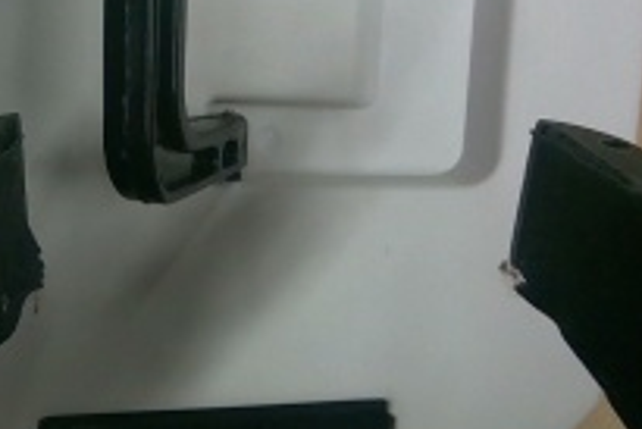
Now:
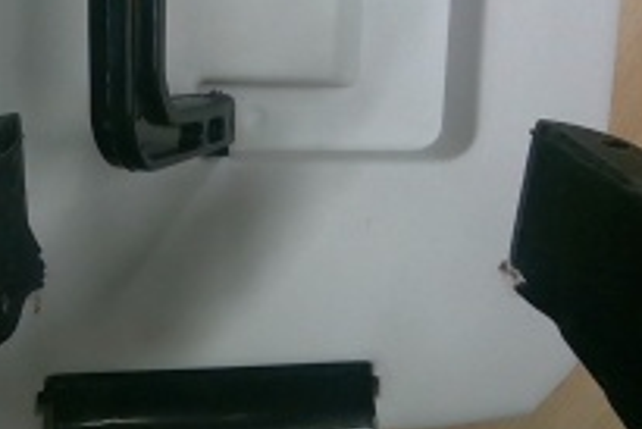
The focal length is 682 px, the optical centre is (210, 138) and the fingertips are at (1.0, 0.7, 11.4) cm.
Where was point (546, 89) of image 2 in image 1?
[571, 108]
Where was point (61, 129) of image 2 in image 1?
[65, 151]
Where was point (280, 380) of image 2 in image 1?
[291, 419]
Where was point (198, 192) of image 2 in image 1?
[209, 219]
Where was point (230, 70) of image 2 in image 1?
[243, 88]
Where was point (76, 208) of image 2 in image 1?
[80, 235]
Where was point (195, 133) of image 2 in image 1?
[209, 158]
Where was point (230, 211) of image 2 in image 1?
[241, 237]
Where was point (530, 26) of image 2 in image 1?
[557, 44]
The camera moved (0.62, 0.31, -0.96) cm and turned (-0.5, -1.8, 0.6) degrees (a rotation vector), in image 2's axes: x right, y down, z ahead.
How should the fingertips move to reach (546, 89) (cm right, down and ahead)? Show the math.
Match in image 1: (571, 108)
Lens distortion: small
Without the rotation = (571, 108) rotated by (0.5, 1.8, -0.6) degrees = (599, 97)
Disparity in x = 599 − 546 = 53 px
Pixels from centre = 599 − 210 = 389 px
Depth = (focal length × move right − pixels from centre × move ahead) / disparity = (682 × 0.62 − 389 × (-0.96)) / 53 = (422.84 − (-373.44)) / 53 = 796.28 / 53 = 15.0 cm
Right of the camera = (x − centre x) × depth / focal length = (546 − 210) × 15.0 / 682 = 7.4 cm
Down from the camera = (y − centre y) × depth / focal length = (89 − 138) × 15.0 / 682 = -1.1 cm
From the fingertips = (right, down, depth) − fingertips = (7.4, -1.1, 15.0) − (1.0, 0.7, 11.4) = (6.4, -1.8, 3.6) cm
Between the fingers? no
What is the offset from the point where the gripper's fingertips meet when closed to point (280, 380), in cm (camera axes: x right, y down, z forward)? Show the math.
Match in image 1: (291, 419)
Lens distortion: small
Without the rotation = (291, 419) rotated by (0.5, 1.8, -0.6) degrees = (315, 412)
Disparity in x = 315 − 280 = 35 px
Pixels from centre = 315 − 210 = 105 px
Depth = (focal length × move right − pixels from centre × move ahead) / disparity = (682 × 0.62 − 105 × (-0.96)) / 35 = (422.84 − (-100.8)) / 35 = 523.64 / 35 = 15.0 cm
Right of the camera = (x − centre x) × depth / focal length = (280 − 210) × 15.0 / 682 = 1.5 cm
Down from the camera = (y − centre y) × depth / focal length = (380 − 138) × 15.0 / 682 = 5.3 cm
From the fingertips = (right, down, depth) − fingertips = (1.5, 5.3, 15.0) − (1.0, 0.7, 11.4) = (0.5, 4.6, 3.6) cm
Between the fingers? no
